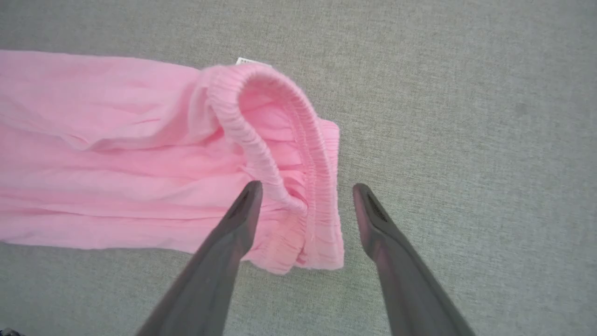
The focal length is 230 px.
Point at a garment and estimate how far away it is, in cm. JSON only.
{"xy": [140, 138], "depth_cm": 13.6}
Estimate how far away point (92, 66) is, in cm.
16.2
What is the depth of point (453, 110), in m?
0.149
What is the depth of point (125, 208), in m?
0.143
